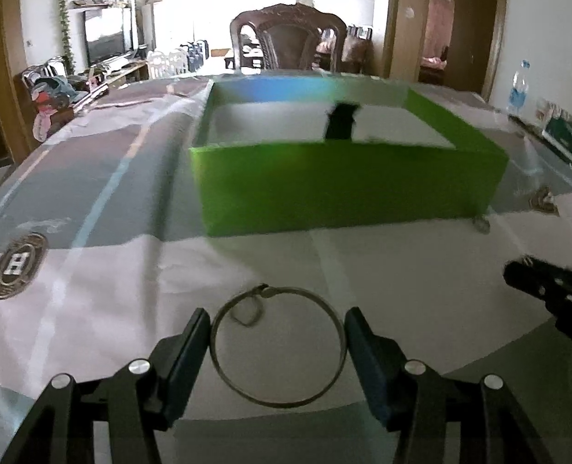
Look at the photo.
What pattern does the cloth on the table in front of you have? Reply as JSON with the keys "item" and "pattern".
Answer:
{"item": "tablecloth", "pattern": "broad stripes"}
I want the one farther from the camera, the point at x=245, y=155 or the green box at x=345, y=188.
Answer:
green box at x=345, y=188
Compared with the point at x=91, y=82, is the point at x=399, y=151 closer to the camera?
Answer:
yes
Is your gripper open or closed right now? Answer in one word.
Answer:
Open
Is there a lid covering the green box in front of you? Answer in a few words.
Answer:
No, its top is open.
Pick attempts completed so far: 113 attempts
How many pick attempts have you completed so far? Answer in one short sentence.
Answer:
I have completed 113 pick attempts so far.
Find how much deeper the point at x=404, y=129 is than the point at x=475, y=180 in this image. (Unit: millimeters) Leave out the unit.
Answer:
115
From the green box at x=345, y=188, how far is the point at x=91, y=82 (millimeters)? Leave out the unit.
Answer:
3746
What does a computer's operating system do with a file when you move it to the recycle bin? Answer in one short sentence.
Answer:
It keeps the file there so it can be restored until the bin is emptied.
